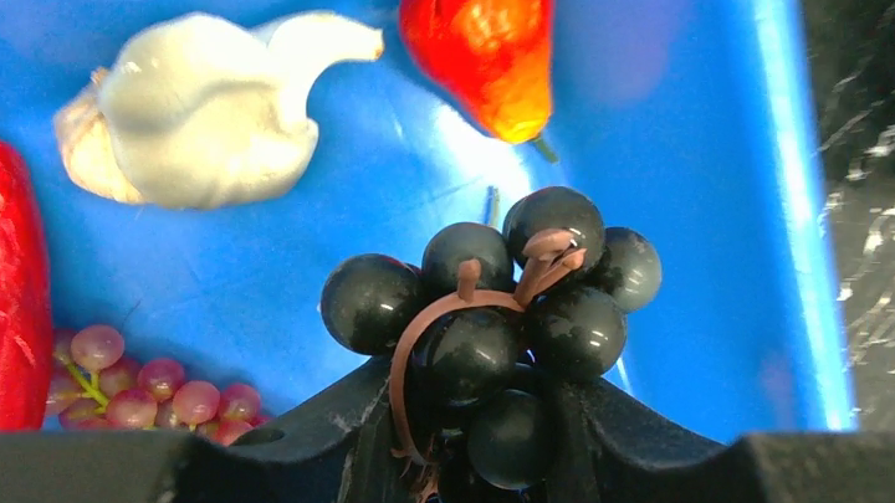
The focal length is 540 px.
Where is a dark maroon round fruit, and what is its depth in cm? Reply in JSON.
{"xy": [511, 444], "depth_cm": 9.9}
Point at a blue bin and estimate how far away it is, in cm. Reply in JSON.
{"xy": [679, 133], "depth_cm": 17.4}
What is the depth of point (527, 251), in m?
0.106
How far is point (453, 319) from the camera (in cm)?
10.2
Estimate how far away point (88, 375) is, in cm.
22.0
